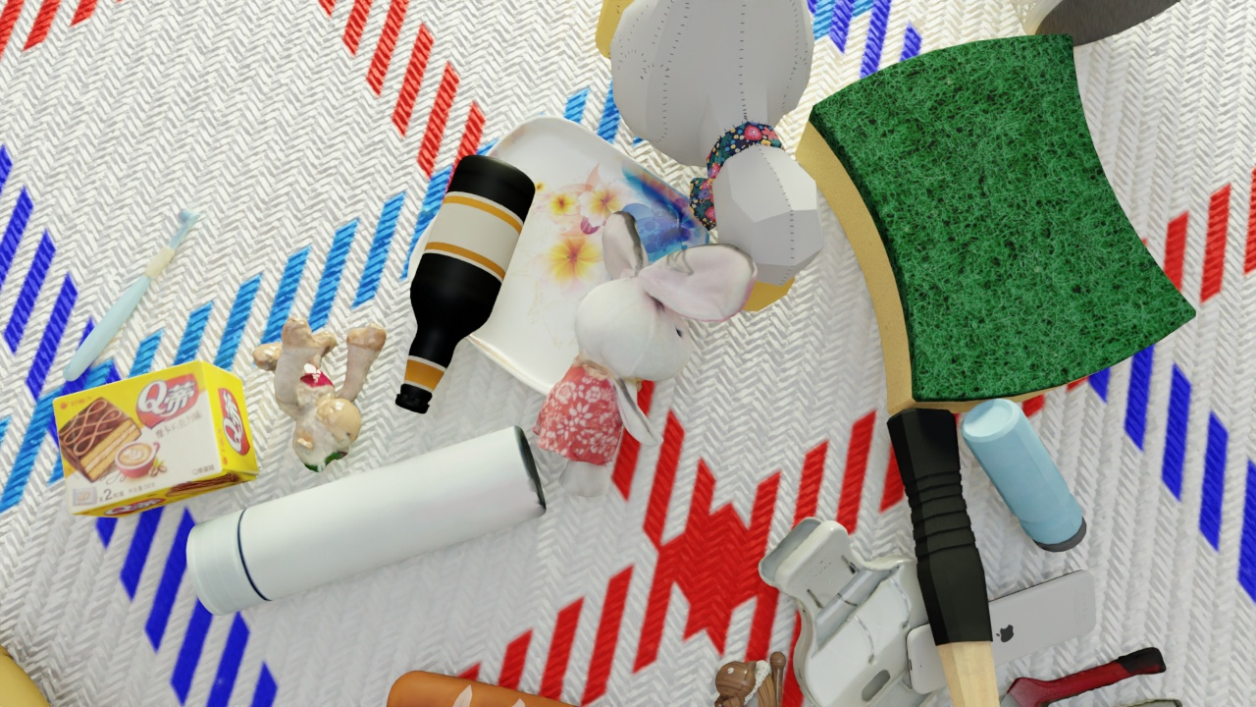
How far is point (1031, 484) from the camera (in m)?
0.581
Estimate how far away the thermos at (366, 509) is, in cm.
61.2
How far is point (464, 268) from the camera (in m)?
0.602
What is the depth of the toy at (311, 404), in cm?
62.7
